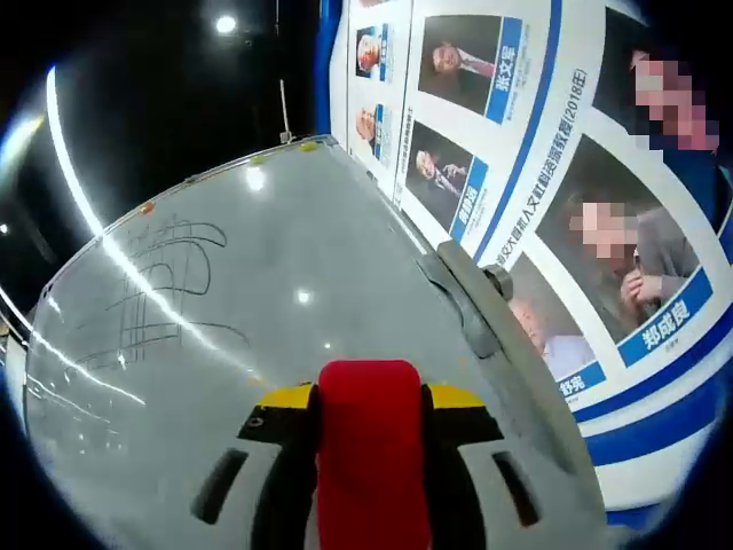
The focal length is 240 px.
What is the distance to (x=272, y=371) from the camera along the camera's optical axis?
0.423 feet

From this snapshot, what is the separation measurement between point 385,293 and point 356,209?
0.326ft

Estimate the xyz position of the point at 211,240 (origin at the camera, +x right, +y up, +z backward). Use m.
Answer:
(-0.157, 0.038, -0.201)

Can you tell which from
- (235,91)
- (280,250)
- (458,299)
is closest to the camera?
(458,299)

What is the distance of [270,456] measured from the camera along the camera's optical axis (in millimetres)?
55

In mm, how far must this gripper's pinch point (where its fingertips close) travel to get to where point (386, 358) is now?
12

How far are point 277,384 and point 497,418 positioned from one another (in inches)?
5.19

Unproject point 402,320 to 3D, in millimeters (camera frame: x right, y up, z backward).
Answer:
(22, -27, -152)

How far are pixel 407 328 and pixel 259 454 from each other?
11.3 centimetres

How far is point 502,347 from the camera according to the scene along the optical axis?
13.4 cm

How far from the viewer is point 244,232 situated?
206 millimetres

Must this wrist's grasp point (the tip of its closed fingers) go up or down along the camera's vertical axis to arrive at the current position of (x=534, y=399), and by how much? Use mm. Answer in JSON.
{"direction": "down", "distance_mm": 20}

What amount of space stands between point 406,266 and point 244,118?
1825 mm

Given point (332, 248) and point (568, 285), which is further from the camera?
point (568, 285)

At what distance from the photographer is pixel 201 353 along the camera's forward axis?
0.132m

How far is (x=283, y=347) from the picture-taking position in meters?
0.139

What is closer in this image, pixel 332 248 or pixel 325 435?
pixel 325 435

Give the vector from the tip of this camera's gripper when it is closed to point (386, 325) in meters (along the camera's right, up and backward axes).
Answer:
(0.000, 0.025, -0.022)

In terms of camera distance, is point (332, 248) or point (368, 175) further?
point (368, 175)

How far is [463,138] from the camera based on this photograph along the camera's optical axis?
0.328 metres

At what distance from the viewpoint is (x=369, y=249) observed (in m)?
0.190

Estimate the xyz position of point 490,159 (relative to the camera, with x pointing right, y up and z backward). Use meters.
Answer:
(0.183, 0.177, -0.295)

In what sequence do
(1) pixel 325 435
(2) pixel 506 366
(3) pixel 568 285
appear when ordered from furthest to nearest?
(3) pixel 568 285, (2) pixel 506 366, (1) pixel 325 435

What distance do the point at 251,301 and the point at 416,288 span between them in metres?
0.119

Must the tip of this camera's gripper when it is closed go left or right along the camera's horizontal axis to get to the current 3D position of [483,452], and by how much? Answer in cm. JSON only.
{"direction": "right", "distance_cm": 2.6}

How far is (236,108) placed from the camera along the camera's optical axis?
118.3cm

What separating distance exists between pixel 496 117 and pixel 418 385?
349mm
